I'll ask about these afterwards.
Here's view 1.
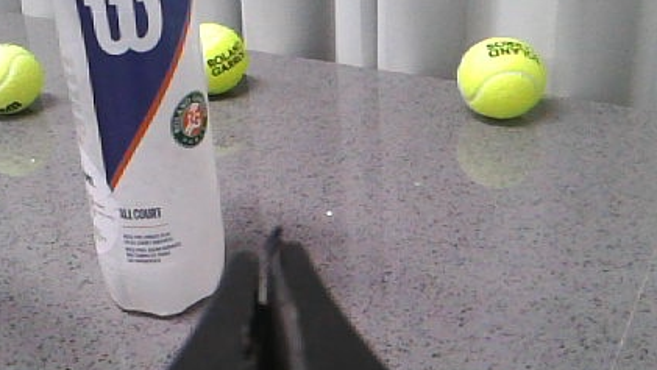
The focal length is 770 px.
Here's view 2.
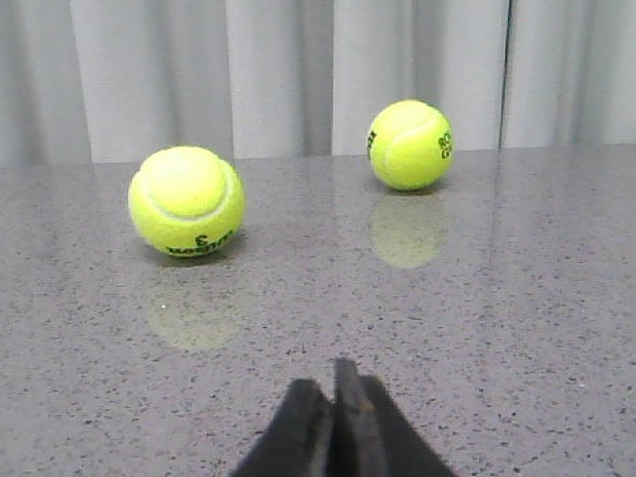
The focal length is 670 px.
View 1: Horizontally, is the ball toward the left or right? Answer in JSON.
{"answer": "right"}
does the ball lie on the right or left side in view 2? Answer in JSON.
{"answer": "left"}
